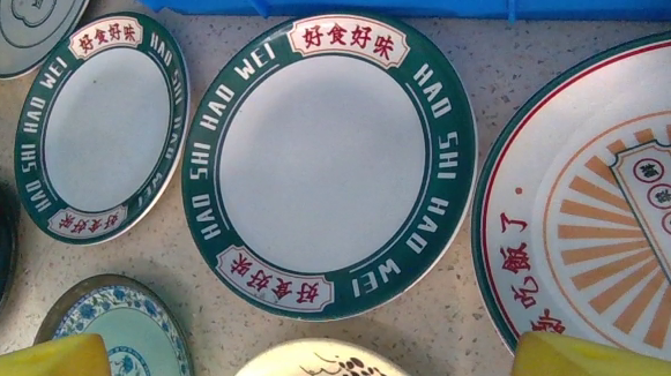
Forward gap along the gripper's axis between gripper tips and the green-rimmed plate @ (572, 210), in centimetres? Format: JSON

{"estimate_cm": 11.7}

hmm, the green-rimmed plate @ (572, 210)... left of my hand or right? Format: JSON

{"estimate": "right"}

